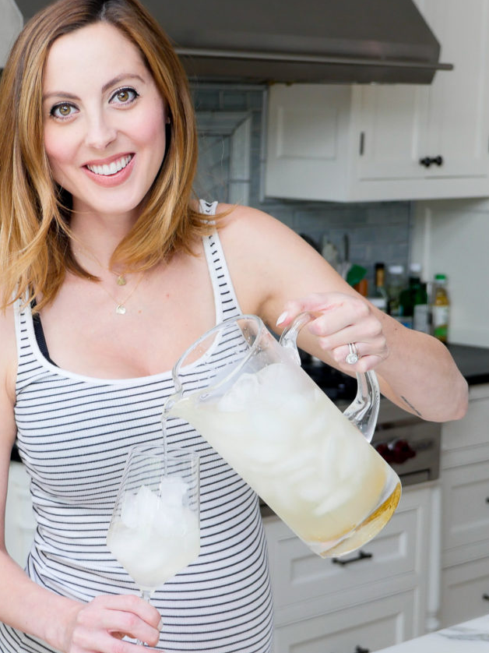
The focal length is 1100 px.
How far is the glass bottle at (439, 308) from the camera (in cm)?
364.8
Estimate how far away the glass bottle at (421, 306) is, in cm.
362.1
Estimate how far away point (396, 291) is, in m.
3.652
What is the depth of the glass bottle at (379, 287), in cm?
357.0
